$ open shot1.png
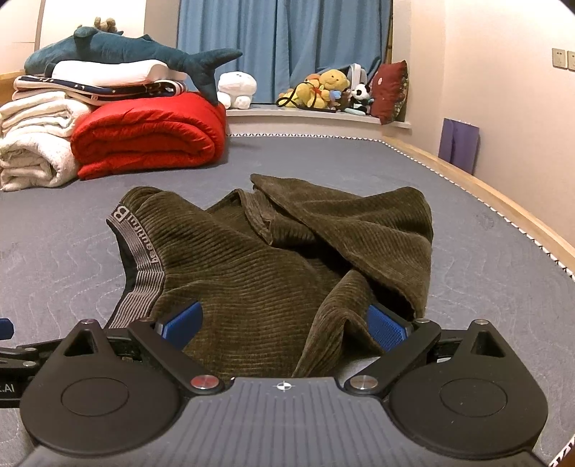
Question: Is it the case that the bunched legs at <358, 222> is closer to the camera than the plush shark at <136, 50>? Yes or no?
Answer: yes

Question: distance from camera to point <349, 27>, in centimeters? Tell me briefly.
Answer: 154.4 centimeters.

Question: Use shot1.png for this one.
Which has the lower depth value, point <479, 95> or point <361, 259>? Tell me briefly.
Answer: Closer: point <361, 259>

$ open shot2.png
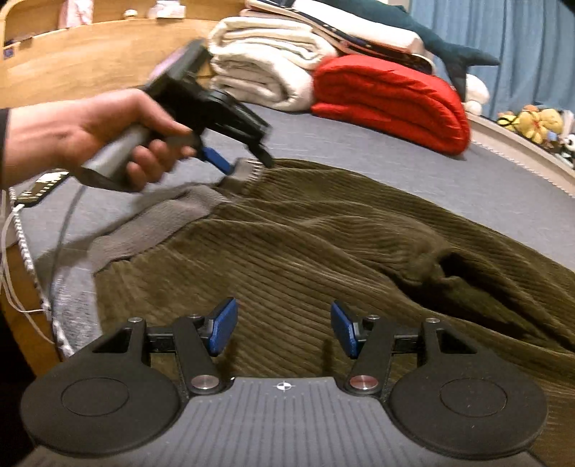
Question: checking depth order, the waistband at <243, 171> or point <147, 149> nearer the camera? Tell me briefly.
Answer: Point <147, 149> is the nearer one.

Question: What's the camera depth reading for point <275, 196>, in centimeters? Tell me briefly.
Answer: 35.6 centimeters or so.

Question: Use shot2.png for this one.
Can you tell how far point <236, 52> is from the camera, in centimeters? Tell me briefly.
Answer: Maybe 92.0 centimeters.

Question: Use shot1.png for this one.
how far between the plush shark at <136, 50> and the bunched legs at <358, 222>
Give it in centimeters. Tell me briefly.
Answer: I'd say 110.4 centimeters.

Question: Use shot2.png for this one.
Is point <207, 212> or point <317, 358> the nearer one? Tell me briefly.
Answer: Point <317, 358> is closer.

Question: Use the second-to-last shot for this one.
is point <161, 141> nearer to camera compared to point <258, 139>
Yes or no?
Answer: yes

